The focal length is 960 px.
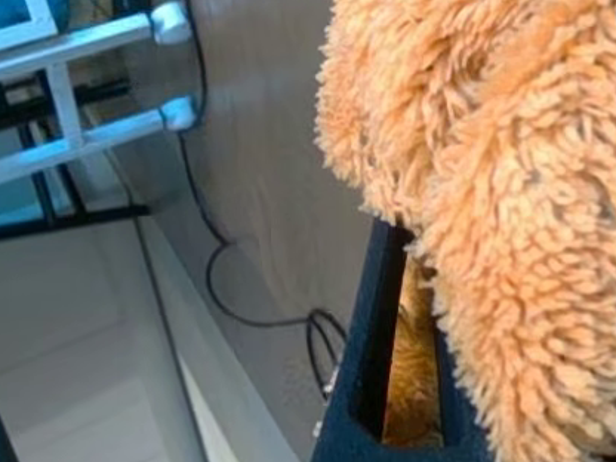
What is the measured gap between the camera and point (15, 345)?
231.0 centimetres

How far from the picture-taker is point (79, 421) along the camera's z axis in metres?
2.428

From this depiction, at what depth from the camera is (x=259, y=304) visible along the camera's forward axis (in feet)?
4.393

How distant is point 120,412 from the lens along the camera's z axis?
243.2 centimetres

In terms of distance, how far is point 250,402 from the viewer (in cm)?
164.0

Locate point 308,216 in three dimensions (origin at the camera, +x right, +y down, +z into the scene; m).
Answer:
(0.003, -0.015, 0.988)

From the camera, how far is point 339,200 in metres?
0.887

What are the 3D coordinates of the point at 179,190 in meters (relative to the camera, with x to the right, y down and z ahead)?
(-0.204, -0.067, 1.581)

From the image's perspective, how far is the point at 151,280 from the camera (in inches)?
90.42

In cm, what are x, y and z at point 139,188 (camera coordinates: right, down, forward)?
(-33.0, -8.5, 195.4)

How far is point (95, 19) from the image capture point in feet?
5.045

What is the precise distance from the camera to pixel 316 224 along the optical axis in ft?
3.200

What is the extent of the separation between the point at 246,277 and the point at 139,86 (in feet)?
1.438

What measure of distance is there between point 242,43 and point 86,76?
2.556 feet
